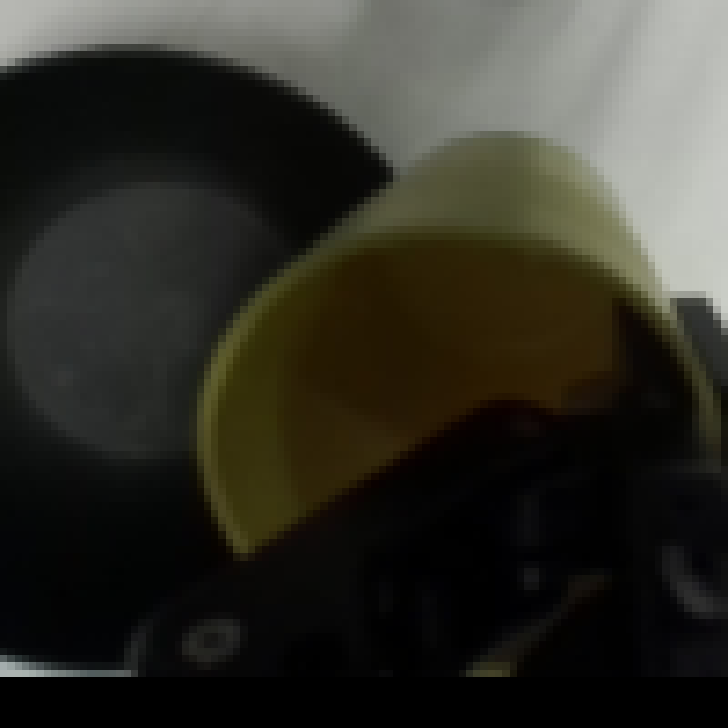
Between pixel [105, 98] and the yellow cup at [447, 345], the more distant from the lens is pixel [105, 98].
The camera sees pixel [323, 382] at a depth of 0.171m.
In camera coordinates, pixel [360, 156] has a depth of 0.257m.
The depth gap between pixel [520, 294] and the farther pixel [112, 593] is 0.101m.
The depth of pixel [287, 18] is 0.299m.
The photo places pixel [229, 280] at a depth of 0.315m.
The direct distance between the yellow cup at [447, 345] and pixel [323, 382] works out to 0.041m.
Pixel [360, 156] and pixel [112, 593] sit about 0.152m from each other.
